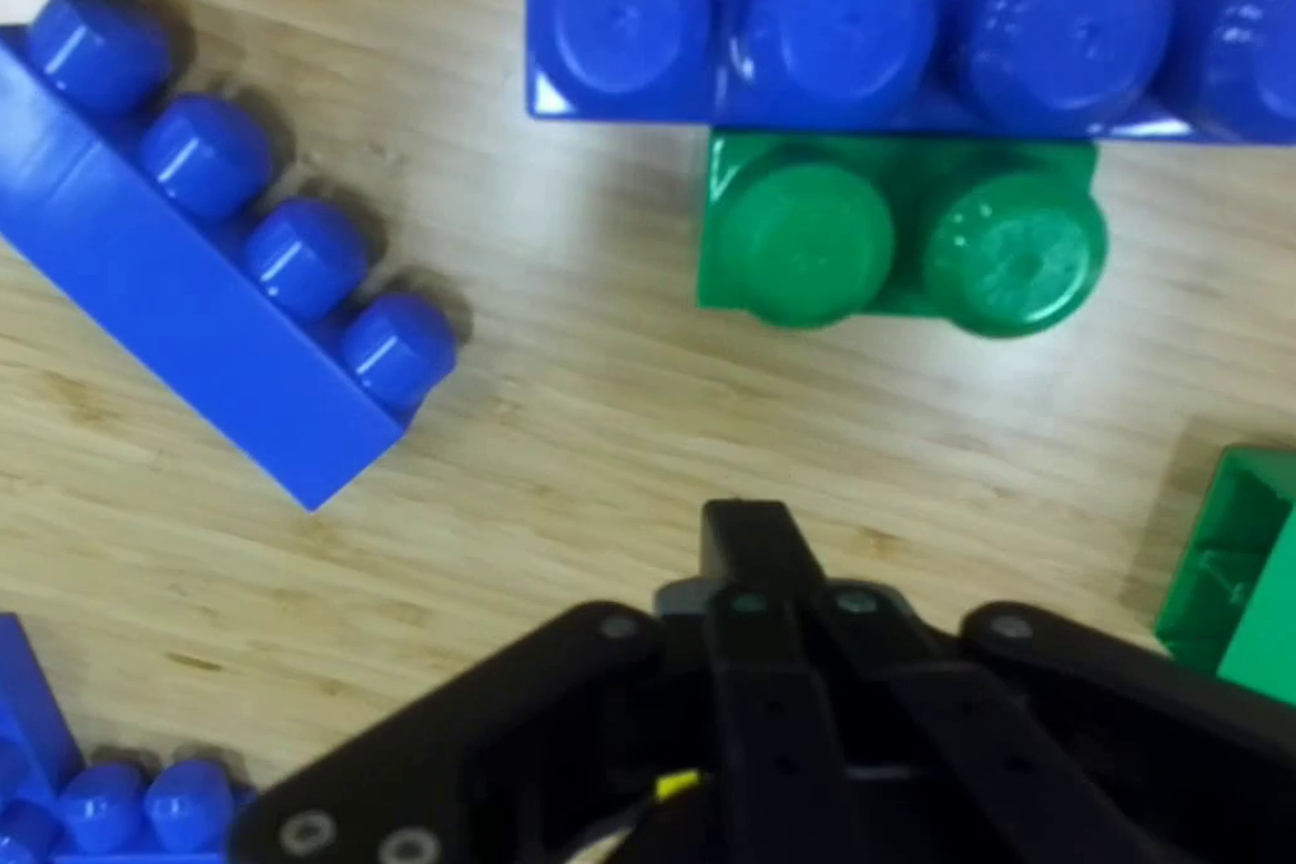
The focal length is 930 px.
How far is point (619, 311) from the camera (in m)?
0.248
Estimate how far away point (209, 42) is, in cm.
22.7
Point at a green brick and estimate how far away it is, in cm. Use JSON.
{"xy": [910, 226], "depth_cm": 16.7}
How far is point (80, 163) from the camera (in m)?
0.212
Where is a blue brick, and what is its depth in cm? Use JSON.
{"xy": [113, 195], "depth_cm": 21.4}
